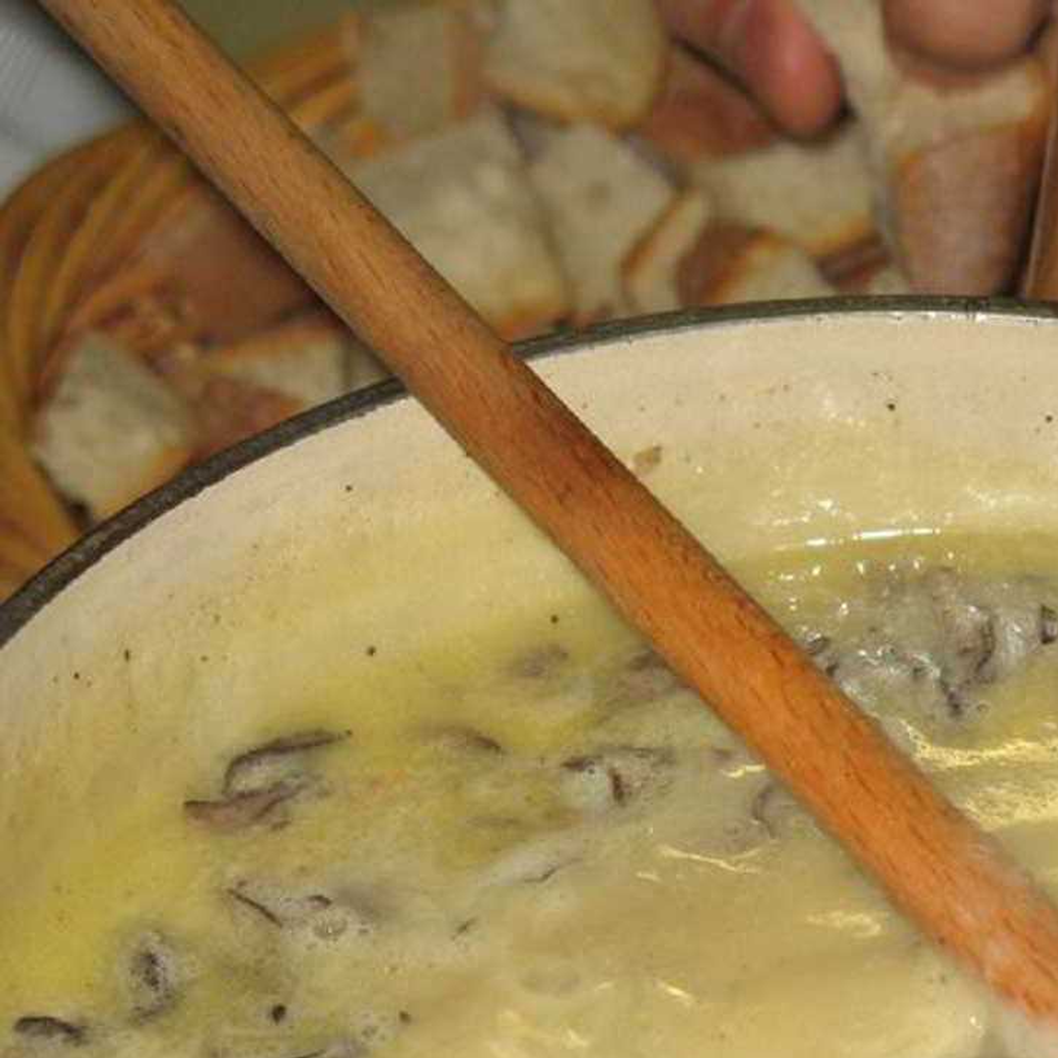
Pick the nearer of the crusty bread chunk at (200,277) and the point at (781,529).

the point at (781,529)

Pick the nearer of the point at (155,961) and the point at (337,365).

the point at (155,961)

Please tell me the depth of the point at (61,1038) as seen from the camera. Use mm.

about 502 mm

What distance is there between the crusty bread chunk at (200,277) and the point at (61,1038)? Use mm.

about 218 mm

